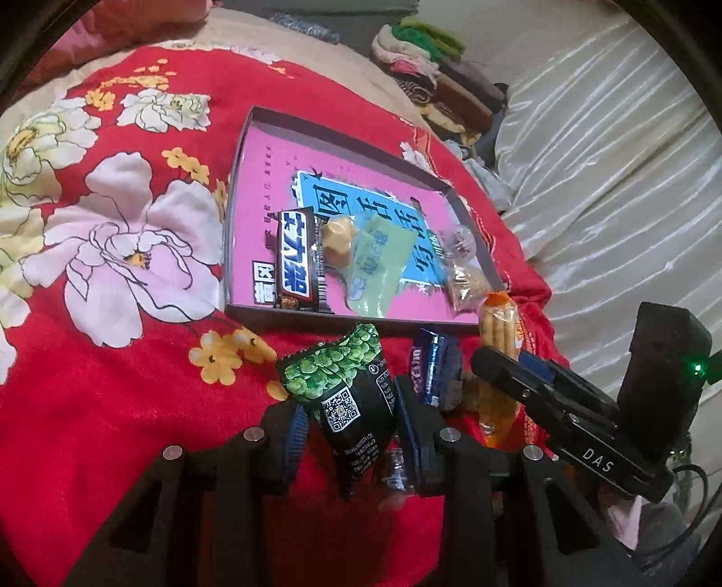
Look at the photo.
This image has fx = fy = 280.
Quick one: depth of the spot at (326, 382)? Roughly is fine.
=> Somewhere near 0.09 m.
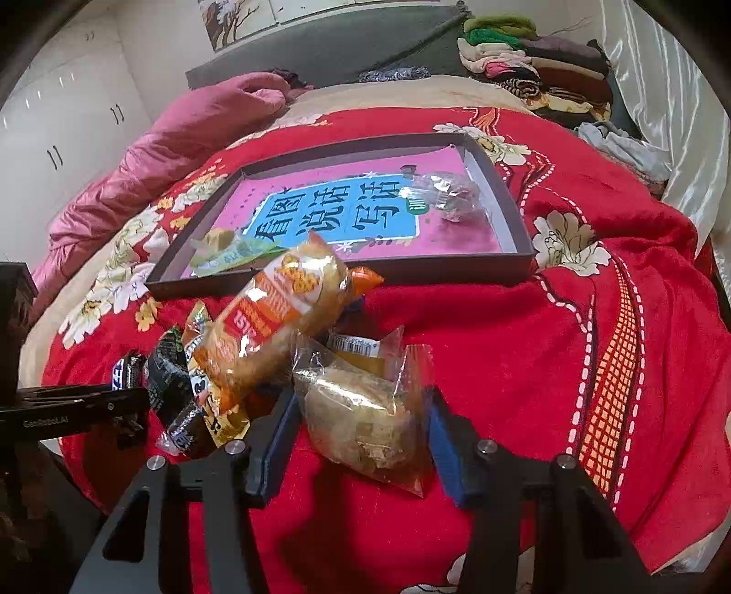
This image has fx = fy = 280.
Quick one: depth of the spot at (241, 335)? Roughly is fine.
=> Somewhere near 0.12 m.
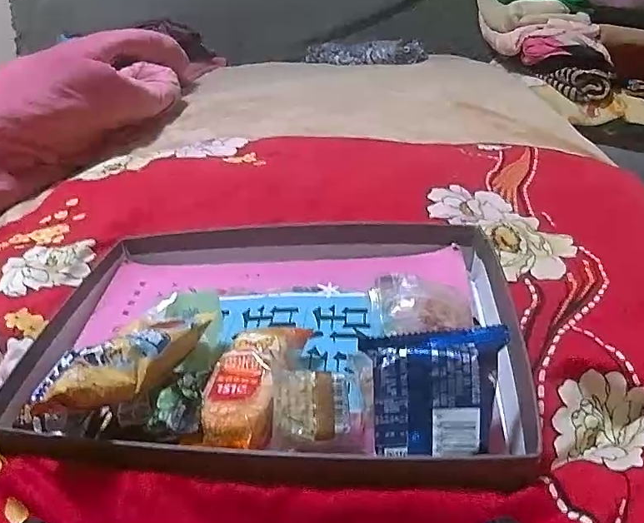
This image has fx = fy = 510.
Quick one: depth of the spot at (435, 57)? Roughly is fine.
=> Somewhere near 1.80 m.
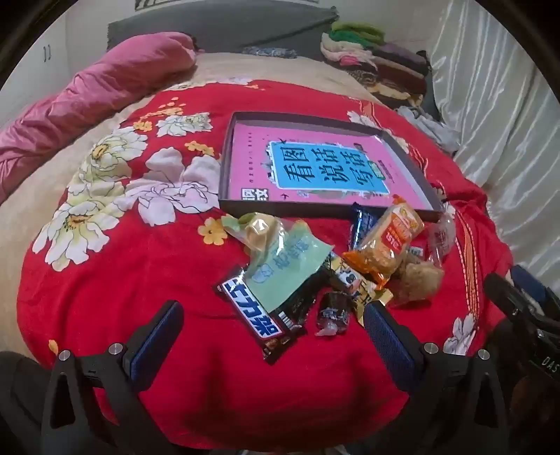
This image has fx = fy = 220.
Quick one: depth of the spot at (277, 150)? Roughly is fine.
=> Somewhere near 0.30 m.
